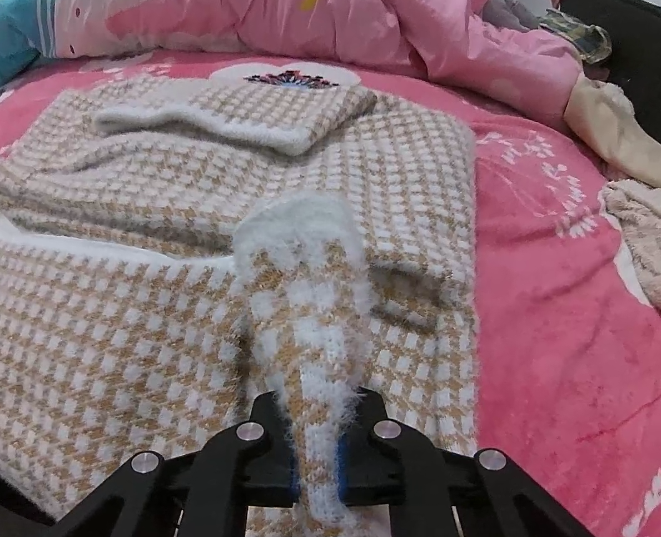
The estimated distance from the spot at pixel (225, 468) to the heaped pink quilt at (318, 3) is 517 mm.
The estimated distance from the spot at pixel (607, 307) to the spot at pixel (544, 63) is 390 mm.
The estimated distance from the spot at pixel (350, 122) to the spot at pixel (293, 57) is 279 mm.
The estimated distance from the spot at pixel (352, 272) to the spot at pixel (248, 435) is 55 mm.
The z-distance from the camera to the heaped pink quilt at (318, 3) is 372 mm.
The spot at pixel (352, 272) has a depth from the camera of 103 mm.
